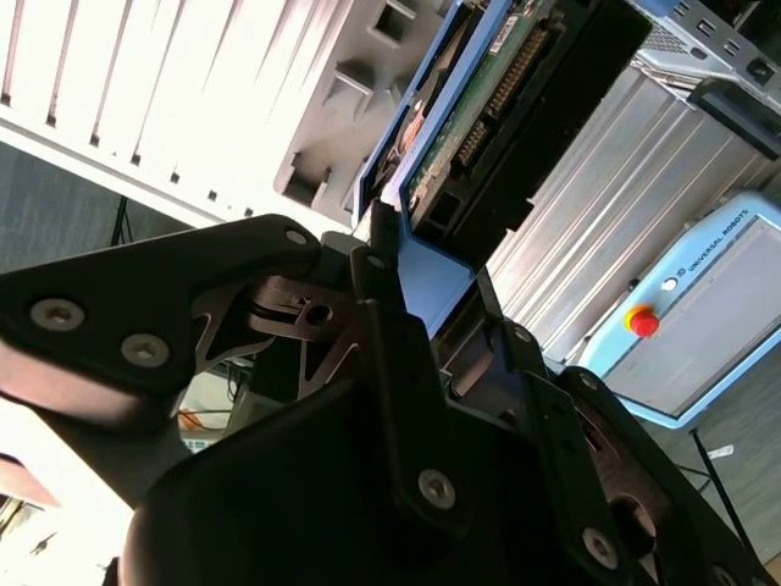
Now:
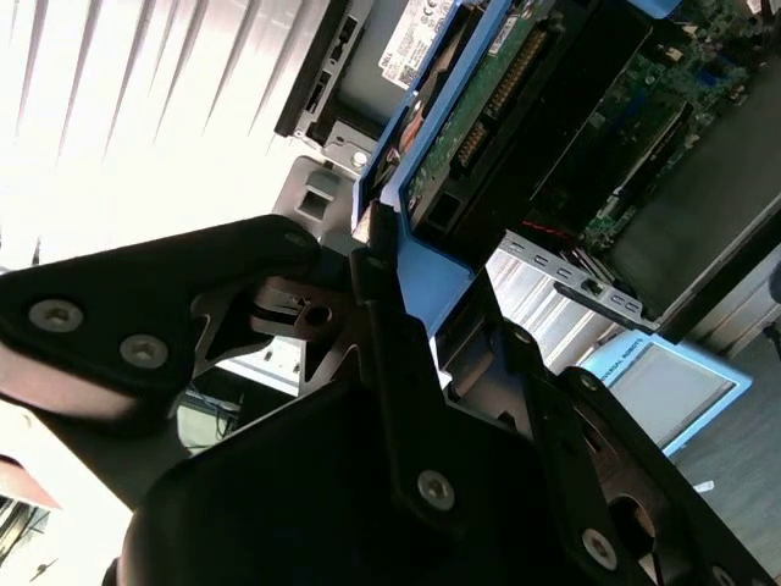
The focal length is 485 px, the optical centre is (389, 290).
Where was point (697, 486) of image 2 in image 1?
[717, 451]
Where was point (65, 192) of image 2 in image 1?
[87, 23]
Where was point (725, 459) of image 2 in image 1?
[746, 422]
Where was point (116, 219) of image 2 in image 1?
[148, 61]
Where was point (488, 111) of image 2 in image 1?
moved
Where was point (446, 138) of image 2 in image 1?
moved
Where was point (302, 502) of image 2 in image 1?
on the gripper
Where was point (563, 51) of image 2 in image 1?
moved
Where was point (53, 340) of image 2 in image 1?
on the gripper
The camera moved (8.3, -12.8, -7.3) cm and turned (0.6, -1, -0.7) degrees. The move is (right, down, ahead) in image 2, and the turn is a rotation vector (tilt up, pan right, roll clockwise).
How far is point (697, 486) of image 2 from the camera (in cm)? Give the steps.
Match in image 1: (717, 451)
Lens distortion: small
With the camera's turn undone = (717, 451) rotated by (-0.6, 1, 0.7) degrees = (729, 463)
Shift in x = 729 - 697 = 32 px
Pixels from centre = 729 - 389 = 340 px
Depth = (focal length · move right - pixels from centre · move ahead) / shift = (485 · 8.3 - 340 · (-7.3)) / 32 = (4025.5 - (-2482)) / 32 = 6507.5 / 32 = 203.4 cm
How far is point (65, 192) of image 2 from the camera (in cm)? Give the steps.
Match in image 1: (87, 23)
Lens distortion: small
With the camera's turn undone = (87, 23) rotated by (-0.6, 1, 0.7) degrees = (103, 29)
Shift in y = 29 - 192 = -163 px
Pixels from centre = 29 - 290 = -261 px
Depth = (focal length · move down - pixels from centre · move ahead) / shift = (485 · (-12.8) - (-261) · (-7.3)) / (-163) = (-6208 - 1905.3) / (-163) = -8113.3 / (-163) = 49.8 cm
